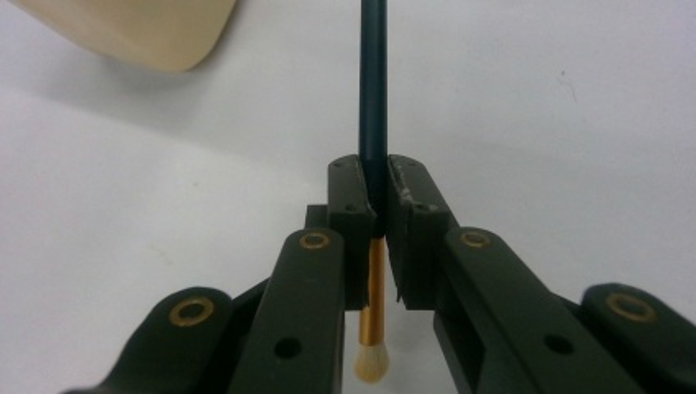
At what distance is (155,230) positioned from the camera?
0.523 feet

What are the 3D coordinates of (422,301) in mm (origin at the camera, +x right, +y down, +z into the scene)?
(17, 24, 83)

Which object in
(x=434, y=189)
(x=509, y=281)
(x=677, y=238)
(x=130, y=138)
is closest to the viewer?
(x=509, y=281)

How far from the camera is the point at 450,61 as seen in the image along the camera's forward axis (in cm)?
14.8

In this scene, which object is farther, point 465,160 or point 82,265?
point 82,265

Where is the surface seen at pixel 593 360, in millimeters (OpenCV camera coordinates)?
(33, 22, 47)

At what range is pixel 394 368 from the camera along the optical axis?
0.126 metres

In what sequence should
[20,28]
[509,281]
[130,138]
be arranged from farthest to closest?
[20,28]
[130,138]
[509,281]

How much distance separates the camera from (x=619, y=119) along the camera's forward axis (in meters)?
0.128

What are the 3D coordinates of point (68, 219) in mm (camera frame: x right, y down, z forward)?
(-135, 11, 171)

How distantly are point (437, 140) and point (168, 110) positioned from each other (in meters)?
0.128

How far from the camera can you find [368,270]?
3.14 inches

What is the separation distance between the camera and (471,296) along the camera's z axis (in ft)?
0.204

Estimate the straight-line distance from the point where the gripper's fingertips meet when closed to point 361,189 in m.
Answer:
0.029

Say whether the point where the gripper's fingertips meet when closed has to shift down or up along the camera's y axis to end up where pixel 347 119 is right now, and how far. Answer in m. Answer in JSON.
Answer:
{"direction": "up", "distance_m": 0.040}

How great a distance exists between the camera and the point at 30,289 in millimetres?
167

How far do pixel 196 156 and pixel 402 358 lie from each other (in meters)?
0.123

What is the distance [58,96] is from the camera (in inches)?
7.48

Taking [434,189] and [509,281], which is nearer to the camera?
[509,281]

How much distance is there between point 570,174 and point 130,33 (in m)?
0.173

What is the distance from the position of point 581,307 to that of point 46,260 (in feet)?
0.698

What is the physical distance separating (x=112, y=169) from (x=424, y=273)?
16.3 cm

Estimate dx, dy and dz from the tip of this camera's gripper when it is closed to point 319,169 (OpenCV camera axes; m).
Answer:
(-0.021, -0.018, 0.037)

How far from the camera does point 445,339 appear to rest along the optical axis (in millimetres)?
76

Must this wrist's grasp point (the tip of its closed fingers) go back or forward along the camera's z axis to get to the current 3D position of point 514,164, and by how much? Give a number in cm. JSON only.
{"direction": "forward", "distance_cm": 2.1}

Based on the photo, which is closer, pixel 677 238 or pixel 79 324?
pixel 677 238
